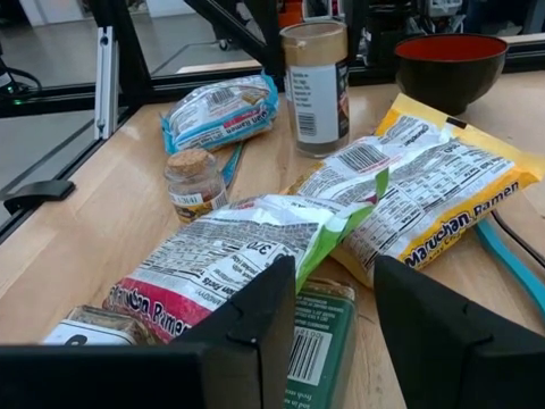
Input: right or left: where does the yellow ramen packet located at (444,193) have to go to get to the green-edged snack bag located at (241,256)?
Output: left
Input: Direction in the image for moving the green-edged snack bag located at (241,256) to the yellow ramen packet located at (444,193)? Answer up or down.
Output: up
